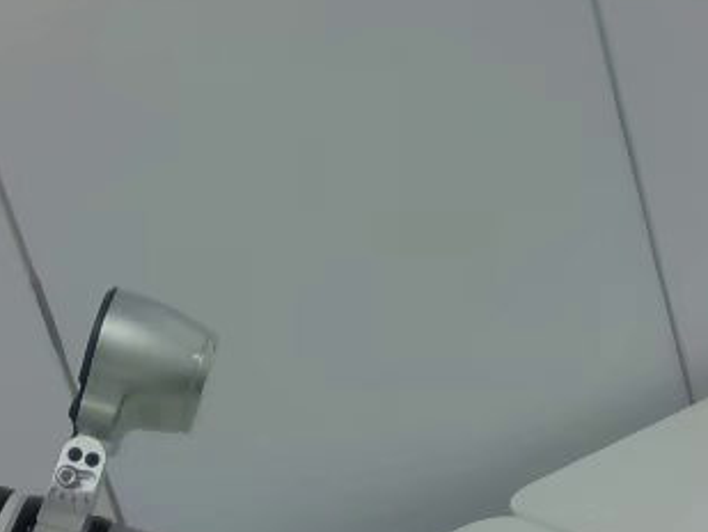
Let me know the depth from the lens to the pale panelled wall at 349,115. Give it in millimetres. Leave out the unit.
835
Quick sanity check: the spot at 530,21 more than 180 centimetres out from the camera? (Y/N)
N
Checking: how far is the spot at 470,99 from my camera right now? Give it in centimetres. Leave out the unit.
86.1
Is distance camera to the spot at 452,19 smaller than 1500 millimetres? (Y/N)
Y
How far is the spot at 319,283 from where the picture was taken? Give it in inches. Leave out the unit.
33.1
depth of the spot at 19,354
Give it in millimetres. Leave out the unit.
787
